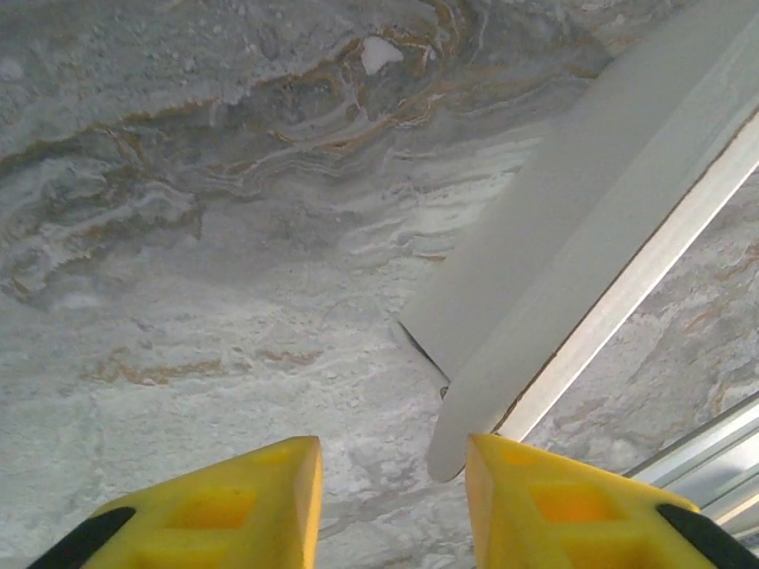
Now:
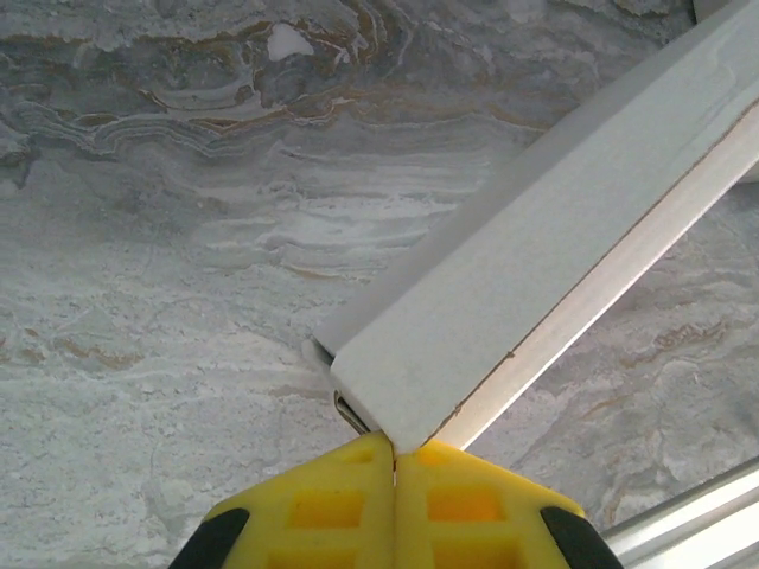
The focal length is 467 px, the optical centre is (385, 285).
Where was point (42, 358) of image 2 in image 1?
[249, 367]
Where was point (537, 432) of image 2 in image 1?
[646, 350]
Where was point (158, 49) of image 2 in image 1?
[273, 90]
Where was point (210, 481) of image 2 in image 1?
[392, 434]
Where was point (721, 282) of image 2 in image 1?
out of view
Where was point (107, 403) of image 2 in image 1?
[304, 391]
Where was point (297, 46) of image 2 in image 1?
[387, 55]
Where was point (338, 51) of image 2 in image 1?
[424, 50]
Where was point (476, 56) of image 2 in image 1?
[550, 19]
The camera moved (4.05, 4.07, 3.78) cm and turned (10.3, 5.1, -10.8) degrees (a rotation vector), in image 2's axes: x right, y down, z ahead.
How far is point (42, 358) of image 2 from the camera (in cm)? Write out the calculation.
Match in image 1: (249, 367)
Lens distortion: small
With the camera's turn undone = (249, 367) rotated by (-10.3, -5.1, 10.8) degrees = (173, 427)
Parallax in x = 173 - 42 = 131 px
Pixels from centre = 173 - 385 = -212 px
Depth = (focal length * move right - pixels from centre * move ahead) / parallax = (467 * 4.05 - (-212) * 3.78) / 131 = (1891.35 - (-801.36)) / 131 = 2692.71 / 131 = 20.6 cm
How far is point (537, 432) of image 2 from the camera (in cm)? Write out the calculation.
Match in image 1: (646, 350)
Lens distortion: small
With the camera's turn undone = (646, 350) rotated by (-10.3, -5.1, 10.8) degrees = (581, 479)
Parallax in y = 479 - 432 = 47 px
Pixels from centre = 479 - 285 = 194 px
Depth = (focal length * move down - pixels from centre * move ahead) / parallax = (467 * 4.07 - 194 * 3.78) / 47 = (1900.69 - 733.32) / 47 = 1167.37 / 47 = 24.8 cm
